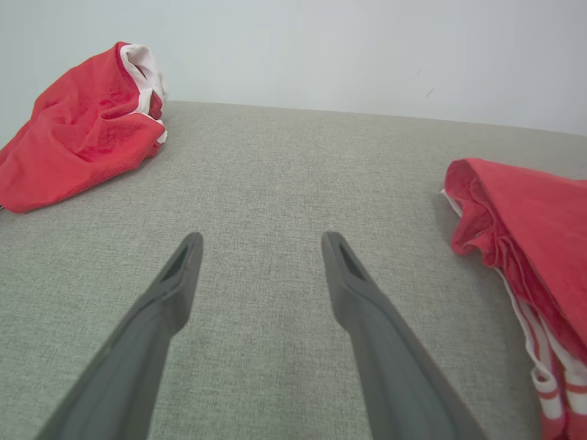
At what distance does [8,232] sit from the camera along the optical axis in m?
0.200

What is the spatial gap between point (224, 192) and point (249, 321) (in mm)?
117

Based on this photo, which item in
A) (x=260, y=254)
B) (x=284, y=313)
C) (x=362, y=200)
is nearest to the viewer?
(x=284, y=313)

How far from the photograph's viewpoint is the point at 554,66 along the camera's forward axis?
583 mm

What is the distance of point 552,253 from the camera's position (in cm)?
17.4

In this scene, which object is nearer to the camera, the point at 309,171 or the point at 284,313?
the point at 284,313

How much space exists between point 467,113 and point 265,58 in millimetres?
415

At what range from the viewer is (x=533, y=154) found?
13.73 inches

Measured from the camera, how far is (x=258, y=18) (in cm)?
53.6

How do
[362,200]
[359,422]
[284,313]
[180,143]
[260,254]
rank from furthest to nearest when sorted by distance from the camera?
[180,143] > [362,200] > [260,254] > [284,313] > [359,422]

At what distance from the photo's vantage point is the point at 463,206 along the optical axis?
216mm

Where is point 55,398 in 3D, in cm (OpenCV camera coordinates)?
(-12.1, 9.2, 13.2)

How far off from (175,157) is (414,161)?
237mm

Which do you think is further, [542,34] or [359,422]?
[542,34]

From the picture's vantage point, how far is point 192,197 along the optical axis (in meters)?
0.240

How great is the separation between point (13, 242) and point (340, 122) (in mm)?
355

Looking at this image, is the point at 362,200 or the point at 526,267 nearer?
the point at 526,267

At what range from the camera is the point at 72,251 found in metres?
0.192

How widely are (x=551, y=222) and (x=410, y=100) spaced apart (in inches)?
19.55

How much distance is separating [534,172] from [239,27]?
0.523m

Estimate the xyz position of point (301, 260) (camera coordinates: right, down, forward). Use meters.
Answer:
(0.005, 0.028, 0.202)

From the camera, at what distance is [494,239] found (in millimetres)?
197

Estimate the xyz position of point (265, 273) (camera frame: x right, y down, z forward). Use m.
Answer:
(-0.019, 0.035, 0.193)
